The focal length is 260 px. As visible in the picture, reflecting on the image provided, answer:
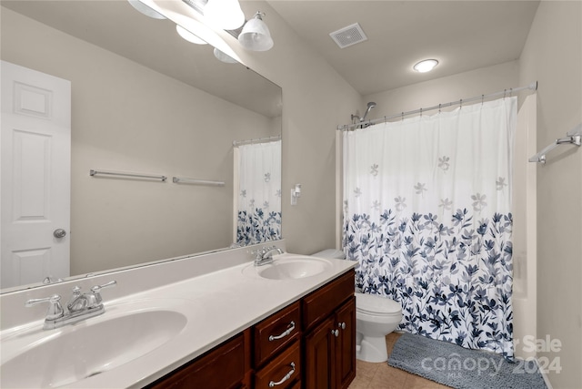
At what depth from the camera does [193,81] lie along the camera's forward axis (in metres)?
1.33

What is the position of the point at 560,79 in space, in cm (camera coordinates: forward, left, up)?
(144, -149, 63)

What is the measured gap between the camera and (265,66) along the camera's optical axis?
1.82 m

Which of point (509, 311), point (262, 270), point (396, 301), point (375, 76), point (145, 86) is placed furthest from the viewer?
point (375, 76)

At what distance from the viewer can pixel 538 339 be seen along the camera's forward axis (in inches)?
72.2

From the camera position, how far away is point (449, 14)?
1939 millimetres

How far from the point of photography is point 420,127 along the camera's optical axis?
87.0 inches

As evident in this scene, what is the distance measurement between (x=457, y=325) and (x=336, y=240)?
119 centimetres

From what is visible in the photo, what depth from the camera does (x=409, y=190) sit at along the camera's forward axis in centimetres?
223

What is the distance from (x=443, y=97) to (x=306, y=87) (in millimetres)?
1649

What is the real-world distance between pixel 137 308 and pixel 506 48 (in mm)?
3317

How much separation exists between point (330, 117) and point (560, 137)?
1650 mm

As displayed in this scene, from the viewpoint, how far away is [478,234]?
1961mm

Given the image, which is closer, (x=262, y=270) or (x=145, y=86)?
(x=145, y=86)

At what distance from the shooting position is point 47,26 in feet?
2.85

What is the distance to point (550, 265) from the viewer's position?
158cm

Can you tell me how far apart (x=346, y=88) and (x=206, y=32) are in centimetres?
188

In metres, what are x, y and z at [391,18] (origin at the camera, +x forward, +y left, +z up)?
(1.98, -0.76, 1.33)

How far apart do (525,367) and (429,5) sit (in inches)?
103

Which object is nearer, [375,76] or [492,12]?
[492,12]

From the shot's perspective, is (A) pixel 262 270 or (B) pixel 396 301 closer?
(A) pixel 262 270

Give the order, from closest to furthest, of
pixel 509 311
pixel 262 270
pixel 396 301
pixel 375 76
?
pixel 262 270 → pixel 509 311 → pixel 396 301 → pixel 375 76

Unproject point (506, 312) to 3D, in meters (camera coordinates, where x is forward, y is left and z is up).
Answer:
(1.88, -1.55, -0.84)
